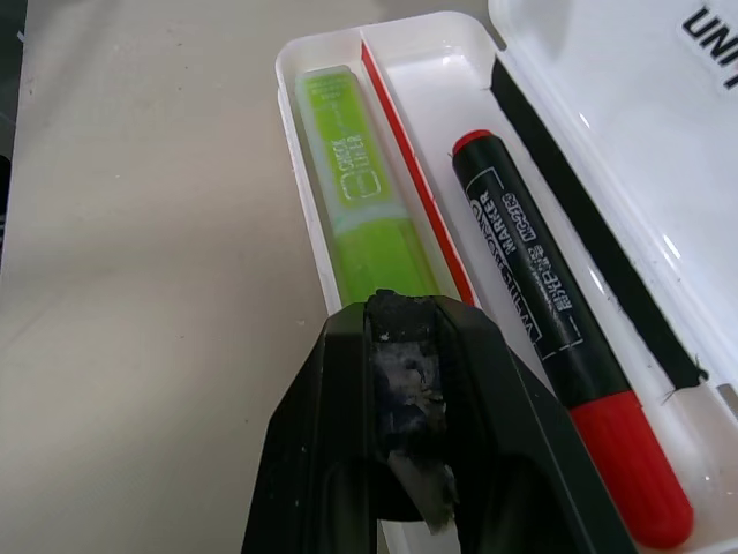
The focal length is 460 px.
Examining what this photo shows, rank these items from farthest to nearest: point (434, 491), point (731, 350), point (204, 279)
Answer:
1. point (204, 279)
2. point (731, 350)
3. point (434, 491)

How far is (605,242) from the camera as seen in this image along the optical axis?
0.132 metres

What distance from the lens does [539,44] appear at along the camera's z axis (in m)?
0.153

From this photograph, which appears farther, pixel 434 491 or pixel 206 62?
pixel 206 62

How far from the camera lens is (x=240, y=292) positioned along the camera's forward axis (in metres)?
0.147

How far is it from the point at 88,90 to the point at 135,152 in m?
0.048

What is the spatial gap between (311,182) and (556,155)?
0.080 m

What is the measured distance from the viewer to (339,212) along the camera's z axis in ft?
0.452

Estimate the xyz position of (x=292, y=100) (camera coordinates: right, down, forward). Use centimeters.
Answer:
(-2.6, -6.7, 17.2)

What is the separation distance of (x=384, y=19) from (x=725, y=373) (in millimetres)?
189

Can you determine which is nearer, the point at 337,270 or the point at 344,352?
the point at 344,352

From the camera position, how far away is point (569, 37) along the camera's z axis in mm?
144

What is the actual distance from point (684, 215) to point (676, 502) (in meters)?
0.070

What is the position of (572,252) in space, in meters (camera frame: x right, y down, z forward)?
(0.067, -0.008, 0.144)

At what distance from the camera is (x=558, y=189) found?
149 millimetres

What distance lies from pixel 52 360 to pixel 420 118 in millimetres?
151

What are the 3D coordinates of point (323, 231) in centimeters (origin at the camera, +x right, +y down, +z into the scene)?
(-1.2, -1.4, 14.1)

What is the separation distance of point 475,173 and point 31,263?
6.09 inches

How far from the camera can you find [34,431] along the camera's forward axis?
13.0cm

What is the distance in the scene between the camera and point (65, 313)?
0.487 ft

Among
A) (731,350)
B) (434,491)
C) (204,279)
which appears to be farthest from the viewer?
(204,279)

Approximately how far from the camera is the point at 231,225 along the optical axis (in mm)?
161

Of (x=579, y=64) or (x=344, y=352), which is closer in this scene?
(x=344, y=352)
